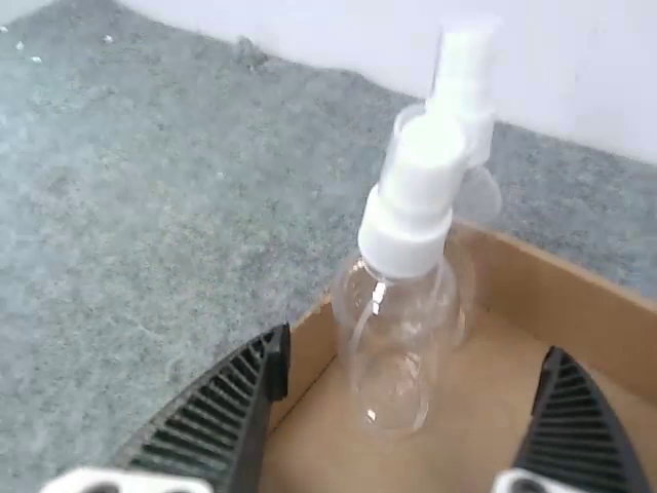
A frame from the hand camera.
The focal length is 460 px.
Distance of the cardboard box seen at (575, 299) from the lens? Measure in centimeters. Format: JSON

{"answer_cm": 19.7}

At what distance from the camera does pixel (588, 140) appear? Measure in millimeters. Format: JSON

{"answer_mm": 316}

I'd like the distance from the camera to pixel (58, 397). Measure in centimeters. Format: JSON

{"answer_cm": 22.4}

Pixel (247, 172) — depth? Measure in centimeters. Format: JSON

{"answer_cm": 31.8}

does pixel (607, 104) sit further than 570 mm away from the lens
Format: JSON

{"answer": false}

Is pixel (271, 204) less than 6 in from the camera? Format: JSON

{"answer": false}

